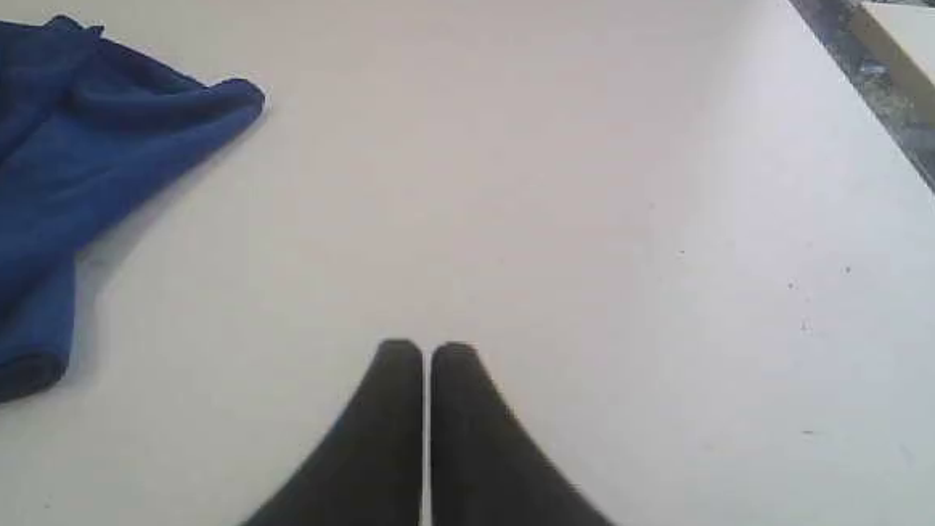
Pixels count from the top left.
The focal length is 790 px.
1. What is the lateral distance, with direction, from the gripper tips to the blue towel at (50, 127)?
Left by 0.195 m.
2. I need the approach-axis distance from the fingertips to the blue towel.
0.310 m.
